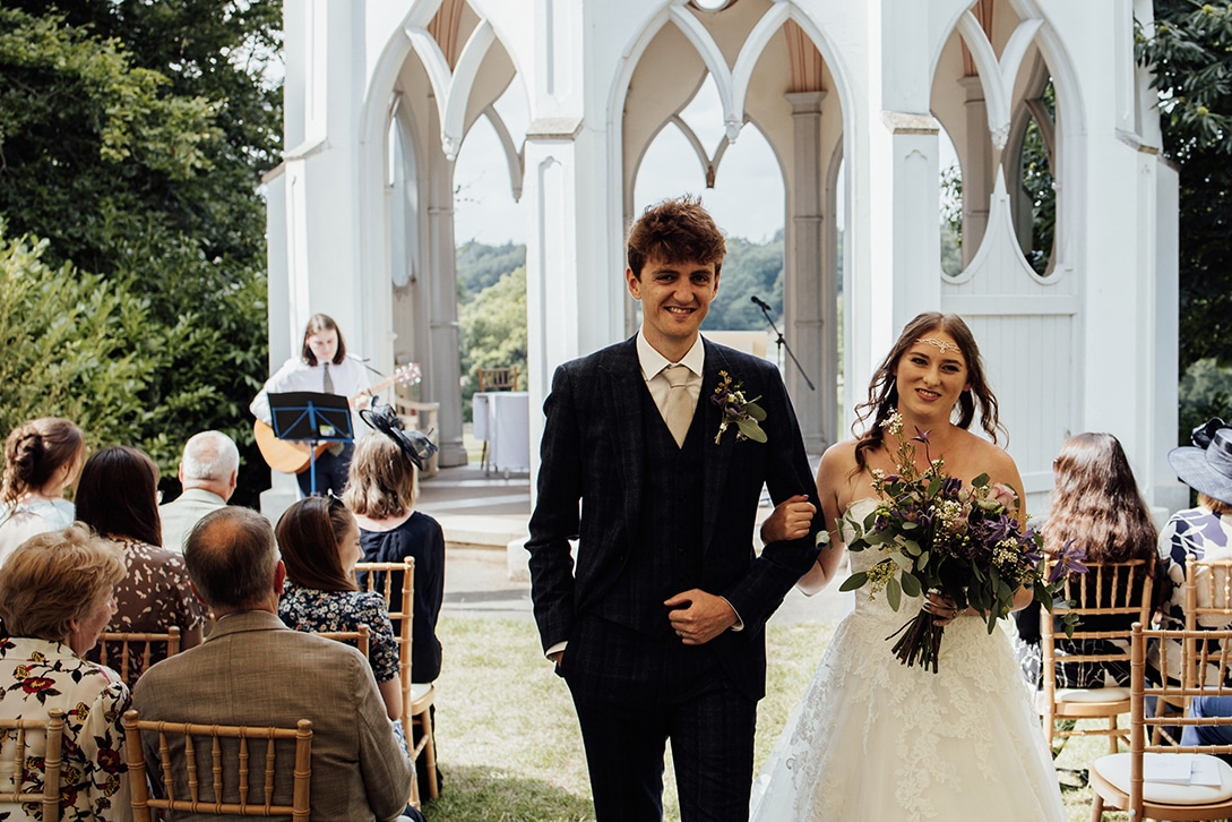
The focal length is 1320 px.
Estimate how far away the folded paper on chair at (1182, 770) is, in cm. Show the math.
Edge pixels: (1143, 766), (1220, 773)
Physical span: about 22.8 cm
Span in pixels = sqrt((1220 - 1143)^2 + (773 - 766)^2) = 77 px
Depth = focal length * physical span / span in pixels = 1320 * 22.8 / 77 = 390.9 cm
